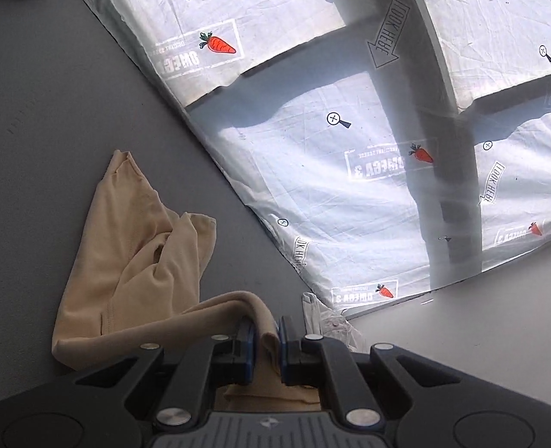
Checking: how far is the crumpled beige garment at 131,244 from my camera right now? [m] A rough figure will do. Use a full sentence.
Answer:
The camera sees the crumpled beige garment at 131,244 at a depth of 0.32 m.
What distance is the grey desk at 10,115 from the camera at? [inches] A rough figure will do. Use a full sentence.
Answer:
Measured from the camera, the grey desk at 10,115 is 9 in away.
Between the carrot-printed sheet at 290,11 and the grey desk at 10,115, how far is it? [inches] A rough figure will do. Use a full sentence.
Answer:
distance from the grey desk at 10,115 to the carrot-printed sheet at 290,11 is roughly 18 in
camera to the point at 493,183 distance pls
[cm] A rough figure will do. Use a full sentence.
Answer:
Seen from the camera, the point at 493,183 lies at a depth of 71 cm.
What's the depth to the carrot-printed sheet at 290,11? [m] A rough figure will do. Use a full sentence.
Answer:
The z-distance from the camera to the carrot-printed sheet at 290,11 is 0.48 m.
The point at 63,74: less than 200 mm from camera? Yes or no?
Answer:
no
